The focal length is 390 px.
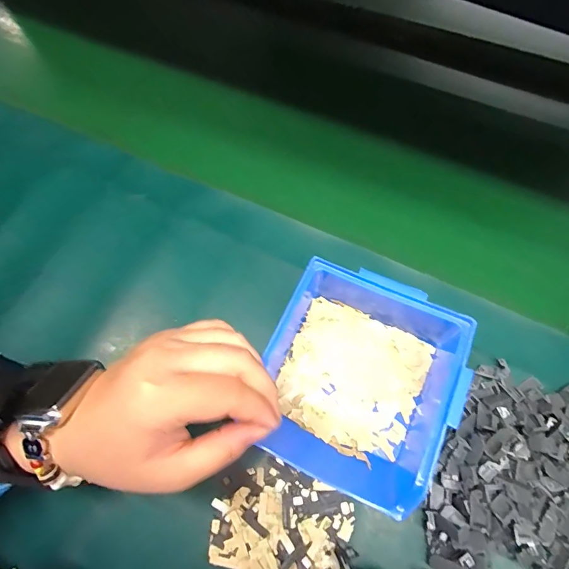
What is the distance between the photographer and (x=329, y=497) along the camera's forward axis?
0.276 metres

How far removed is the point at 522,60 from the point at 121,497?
620 millimetres

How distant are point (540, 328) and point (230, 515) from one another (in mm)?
286

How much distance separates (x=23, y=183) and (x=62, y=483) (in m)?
0.320

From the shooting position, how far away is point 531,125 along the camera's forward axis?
46.8 cm

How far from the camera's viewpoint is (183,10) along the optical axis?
2.002ft

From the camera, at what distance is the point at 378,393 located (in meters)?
0.299

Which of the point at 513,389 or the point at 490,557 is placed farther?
the point at 513,389

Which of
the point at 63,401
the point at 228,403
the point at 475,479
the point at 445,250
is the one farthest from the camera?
the point at 445,250

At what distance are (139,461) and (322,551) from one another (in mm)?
156

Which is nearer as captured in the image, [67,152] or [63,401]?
[63,401]

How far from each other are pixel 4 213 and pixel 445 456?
17.93 inches

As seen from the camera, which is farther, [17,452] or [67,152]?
[67,152]

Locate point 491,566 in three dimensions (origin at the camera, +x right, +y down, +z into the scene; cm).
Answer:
(13.8, 18.8, 25.8)

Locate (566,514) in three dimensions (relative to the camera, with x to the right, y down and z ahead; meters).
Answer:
(0.187, 0.152, 0.256)

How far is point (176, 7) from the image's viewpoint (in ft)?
1.983

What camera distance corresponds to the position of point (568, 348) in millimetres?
312

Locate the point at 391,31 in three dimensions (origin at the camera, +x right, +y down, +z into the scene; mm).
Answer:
(135, -320, 489)

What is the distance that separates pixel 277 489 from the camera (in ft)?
0.915

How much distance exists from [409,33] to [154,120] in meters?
0.347

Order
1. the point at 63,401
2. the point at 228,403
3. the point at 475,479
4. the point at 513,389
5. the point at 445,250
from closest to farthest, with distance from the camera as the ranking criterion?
the point at 228,403
the point at 63,401
the point at 475,479
the point at 513,389
the point at 445,250

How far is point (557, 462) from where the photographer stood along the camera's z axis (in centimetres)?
26.9

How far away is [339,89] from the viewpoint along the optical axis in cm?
49.9
